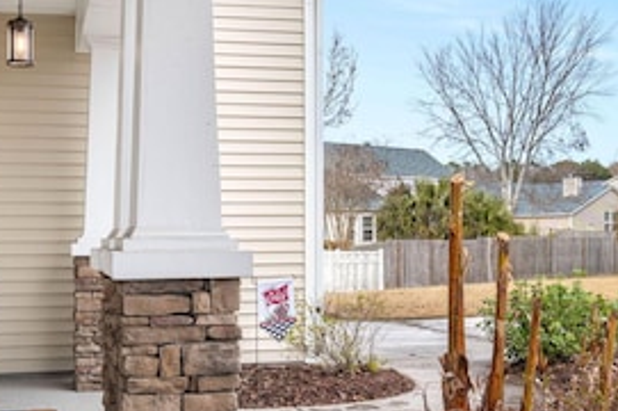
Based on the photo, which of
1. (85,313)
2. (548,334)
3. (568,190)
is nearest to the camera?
(85,313)

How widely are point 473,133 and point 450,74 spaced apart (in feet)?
6.27

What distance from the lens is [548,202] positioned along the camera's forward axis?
39204 millimetres

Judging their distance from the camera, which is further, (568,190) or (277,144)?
(568,190)

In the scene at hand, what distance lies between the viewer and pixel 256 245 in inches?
297

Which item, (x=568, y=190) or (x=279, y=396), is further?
(x=568, y=190)

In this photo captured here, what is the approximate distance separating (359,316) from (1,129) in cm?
337

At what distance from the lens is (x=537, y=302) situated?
5.04 meters

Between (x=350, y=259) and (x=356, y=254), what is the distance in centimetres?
20

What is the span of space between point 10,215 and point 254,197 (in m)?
2.03

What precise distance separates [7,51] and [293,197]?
103 inches

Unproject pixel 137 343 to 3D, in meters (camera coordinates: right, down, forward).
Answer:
(-0.59, 0.47, 2.92)

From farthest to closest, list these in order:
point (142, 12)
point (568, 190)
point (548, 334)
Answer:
point (568, 190), point (548, 334), point (142, 12)

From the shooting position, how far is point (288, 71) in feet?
24.9

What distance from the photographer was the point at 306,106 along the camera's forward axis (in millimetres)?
7609

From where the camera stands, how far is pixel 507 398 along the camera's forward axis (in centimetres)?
649

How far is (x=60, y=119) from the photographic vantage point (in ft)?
23.1

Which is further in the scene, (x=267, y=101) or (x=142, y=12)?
(x=267, y=101)

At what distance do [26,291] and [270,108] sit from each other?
8.39ft

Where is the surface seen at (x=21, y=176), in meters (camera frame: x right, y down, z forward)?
(-2.33, -0.23, 6.96)

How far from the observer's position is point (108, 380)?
11.3ft

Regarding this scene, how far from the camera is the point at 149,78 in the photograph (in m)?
3.08

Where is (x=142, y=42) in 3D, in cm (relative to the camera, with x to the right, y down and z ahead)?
(-59, -58, 311)
